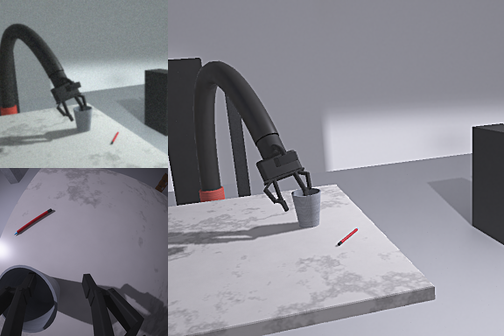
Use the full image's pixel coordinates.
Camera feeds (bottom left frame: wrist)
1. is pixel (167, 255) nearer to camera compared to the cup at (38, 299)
No
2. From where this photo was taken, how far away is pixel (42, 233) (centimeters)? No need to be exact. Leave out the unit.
19
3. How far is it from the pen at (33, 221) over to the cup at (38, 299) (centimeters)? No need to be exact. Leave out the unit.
17
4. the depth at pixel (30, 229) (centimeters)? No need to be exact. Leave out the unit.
19
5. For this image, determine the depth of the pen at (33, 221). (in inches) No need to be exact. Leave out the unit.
8
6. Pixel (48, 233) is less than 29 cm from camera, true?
Yes
